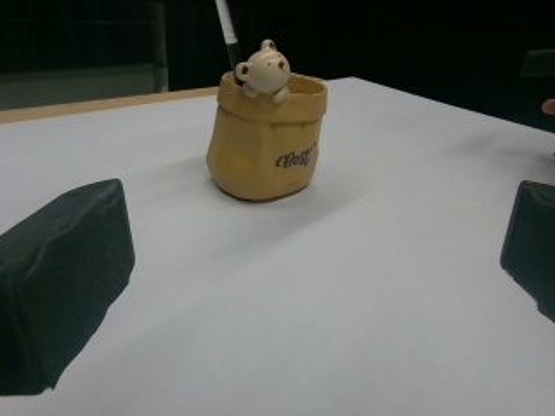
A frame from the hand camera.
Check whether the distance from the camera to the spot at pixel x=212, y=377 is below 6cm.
nope
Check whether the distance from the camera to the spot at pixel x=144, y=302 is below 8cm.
nope
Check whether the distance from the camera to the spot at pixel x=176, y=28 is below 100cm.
nope
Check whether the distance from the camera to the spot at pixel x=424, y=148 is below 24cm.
nope
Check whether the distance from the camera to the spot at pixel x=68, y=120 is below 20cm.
nope
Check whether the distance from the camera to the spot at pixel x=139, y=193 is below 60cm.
yep
